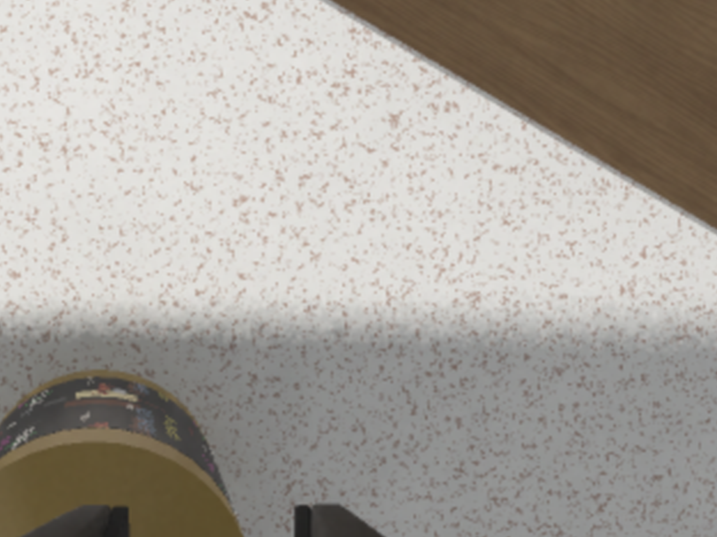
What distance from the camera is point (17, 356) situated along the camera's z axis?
32.4 centimetres

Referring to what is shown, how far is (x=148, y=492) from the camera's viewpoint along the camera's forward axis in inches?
8.76

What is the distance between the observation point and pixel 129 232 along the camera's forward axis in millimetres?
328

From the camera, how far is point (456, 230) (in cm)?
34.8

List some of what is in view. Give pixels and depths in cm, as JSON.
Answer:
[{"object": "bottle", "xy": [116, 464], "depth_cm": 22.5}]

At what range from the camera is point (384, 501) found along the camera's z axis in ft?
1.141

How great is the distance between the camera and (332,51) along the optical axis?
13.28 inches

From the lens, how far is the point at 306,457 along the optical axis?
34.2 centimetres

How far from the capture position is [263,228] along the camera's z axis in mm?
336
